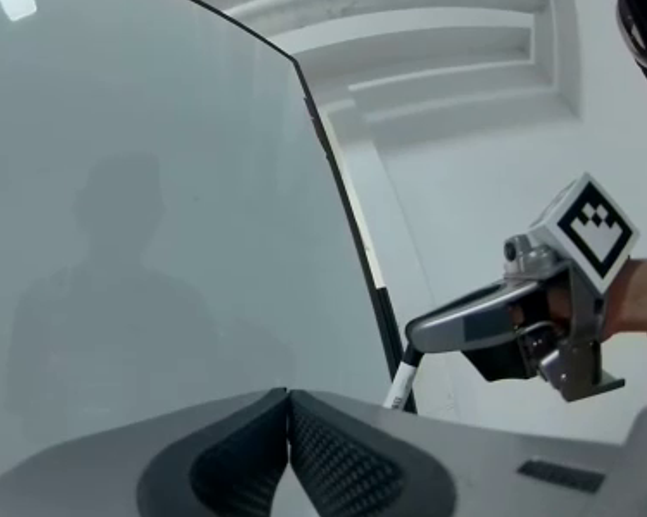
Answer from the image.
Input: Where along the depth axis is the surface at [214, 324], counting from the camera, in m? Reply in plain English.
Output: Approximately 0.189 m.
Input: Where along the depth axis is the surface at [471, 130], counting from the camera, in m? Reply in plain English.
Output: Approximately 0.824 m.
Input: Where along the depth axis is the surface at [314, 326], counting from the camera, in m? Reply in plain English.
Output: Approximately 0.275 m.
